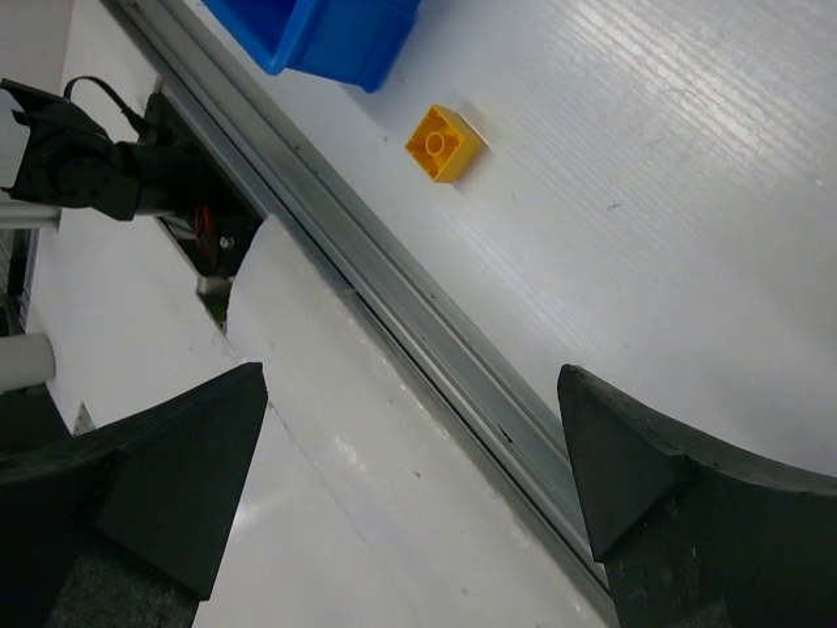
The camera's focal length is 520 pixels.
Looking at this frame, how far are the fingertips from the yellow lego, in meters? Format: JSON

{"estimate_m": 0.185}

